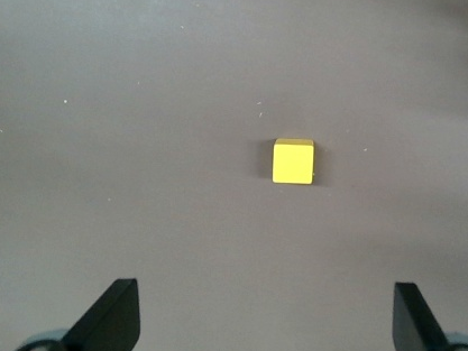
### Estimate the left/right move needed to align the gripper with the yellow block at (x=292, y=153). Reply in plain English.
I'd say 0.6 cm to the right.

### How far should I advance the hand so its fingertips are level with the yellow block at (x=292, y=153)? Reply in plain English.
37.5 cm forward.

